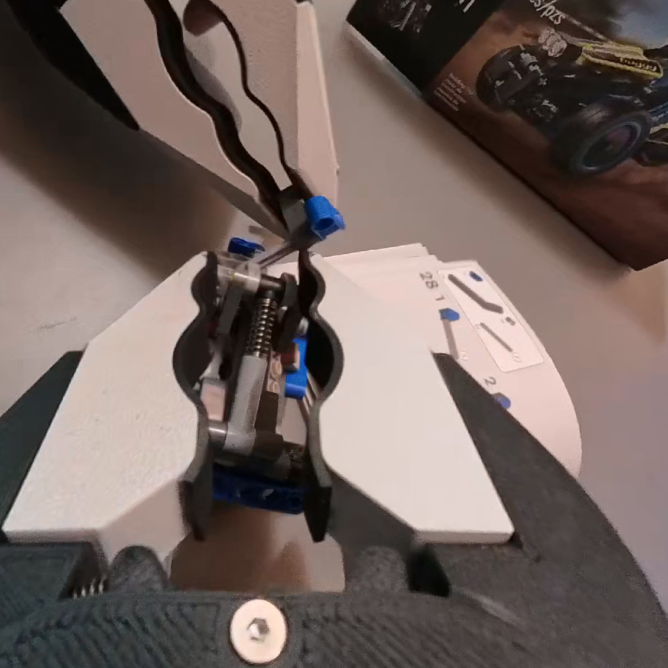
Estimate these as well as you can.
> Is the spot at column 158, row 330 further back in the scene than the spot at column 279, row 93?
No.
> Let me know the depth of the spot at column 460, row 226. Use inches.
Around 11.3 in.
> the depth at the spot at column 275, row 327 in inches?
Around 5.6 in.
